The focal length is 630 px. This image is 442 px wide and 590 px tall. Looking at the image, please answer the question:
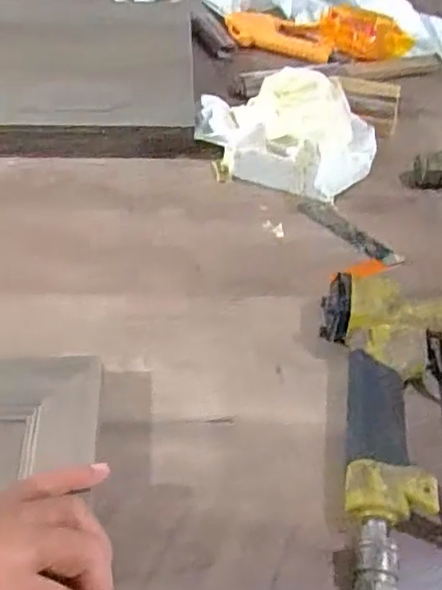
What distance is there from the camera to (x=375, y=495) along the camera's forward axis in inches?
14.30

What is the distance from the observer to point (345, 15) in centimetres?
67.7

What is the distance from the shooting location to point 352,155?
550 millimetres

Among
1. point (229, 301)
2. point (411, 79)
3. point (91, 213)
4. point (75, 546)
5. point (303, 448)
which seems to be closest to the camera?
point (75, 546)

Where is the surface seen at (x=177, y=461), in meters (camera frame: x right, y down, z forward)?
(-0.028, 0.107, 0.403)

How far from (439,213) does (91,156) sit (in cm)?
32.2

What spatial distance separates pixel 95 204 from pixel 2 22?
11.22 inches

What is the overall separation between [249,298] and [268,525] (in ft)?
0.591

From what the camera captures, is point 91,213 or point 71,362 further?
point 91,213

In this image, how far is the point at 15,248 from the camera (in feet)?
1.705

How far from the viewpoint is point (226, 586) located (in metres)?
0.352

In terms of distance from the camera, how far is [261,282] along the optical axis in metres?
0.506

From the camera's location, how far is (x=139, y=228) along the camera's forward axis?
533mm

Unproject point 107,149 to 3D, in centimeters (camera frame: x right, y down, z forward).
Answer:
(-10.7, -13.7, 59.1)

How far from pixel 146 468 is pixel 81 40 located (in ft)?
1.471

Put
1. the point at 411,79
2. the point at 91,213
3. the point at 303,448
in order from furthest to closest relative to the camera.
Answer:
the point at 411,79
the point at 91,213
the point at 303,448

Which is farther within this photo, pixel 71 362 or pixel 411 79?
pixel 411 79

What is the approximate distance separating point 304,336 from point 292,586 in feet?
0.578

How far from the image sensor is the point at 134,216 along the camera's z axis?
54.0cm

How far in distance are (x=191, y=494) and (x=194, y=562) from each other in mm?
41

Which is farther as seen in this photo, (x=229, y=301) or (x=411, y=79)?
(x=411, y=79)

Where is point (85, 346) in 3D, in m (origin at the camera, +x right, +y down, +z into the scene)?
(-0.100, 0.037, 0.456)

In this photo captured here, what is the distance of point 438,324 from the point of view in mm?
436
